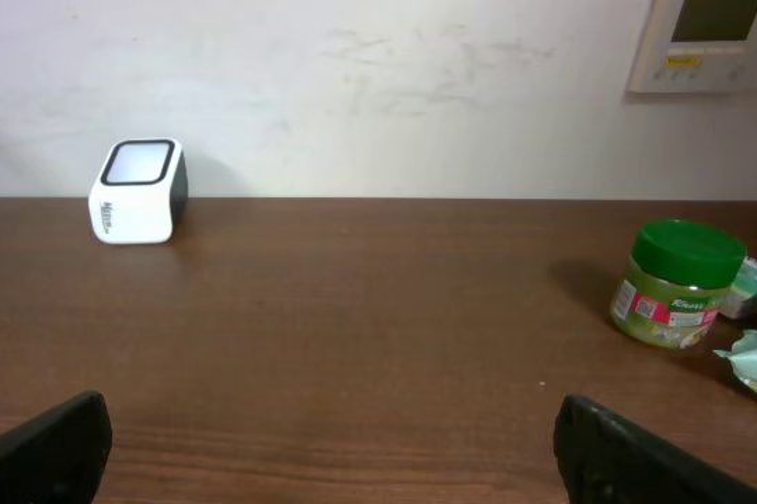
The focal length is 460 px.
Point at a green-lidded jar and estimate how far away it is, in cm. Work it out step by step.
Position in the image: (674, 284)
Edges: (649, 343), (700, 224)
Apparent size = sqrt((700 - 649)^2 + (343 - 224)^2) = 129 px
Physical size ≈ 9.9 cm
Depth = focal length * physical size / apparent size = 460 * 9.9 / 129 = 35.3 cm
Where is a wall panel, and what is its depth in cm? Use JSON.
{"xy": [712, 41], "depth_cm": 50.6}
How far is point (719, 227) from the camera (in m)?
0.538
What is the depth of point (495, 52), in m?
0.533
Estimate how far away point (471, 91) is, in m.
0.556
